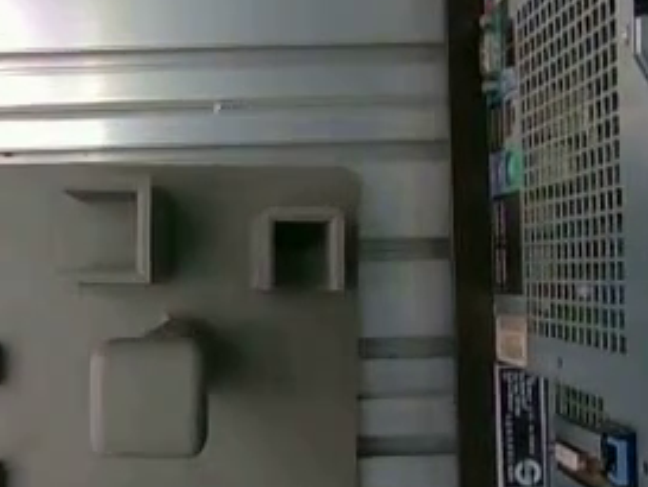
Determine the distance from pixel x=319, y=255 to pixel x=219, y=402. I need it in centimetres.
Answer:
As the crow flies, pixel x=319, y=255 to pixel x=219, y=402 is 7.1 cm.
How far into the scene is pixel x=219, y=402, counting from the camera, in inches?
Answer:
From the viewpoint of this photo, pixel x=219, y=402 is 14.6 in away.
